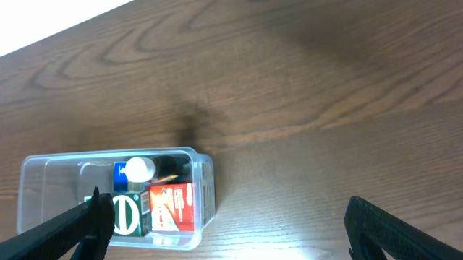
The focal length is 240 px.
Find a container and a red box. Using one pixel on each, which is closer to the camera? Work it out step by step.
Container: at (61, 176), depth: about 43.4 cm
Red box: at (171, 197), depth: about 33.9 cm
Comparison: 33.9 < 43.4
Closer to the camera: red box
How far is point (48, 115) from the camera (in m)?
0.512
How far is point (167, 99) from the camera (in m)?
0.436
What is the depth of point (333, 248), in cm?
33.9
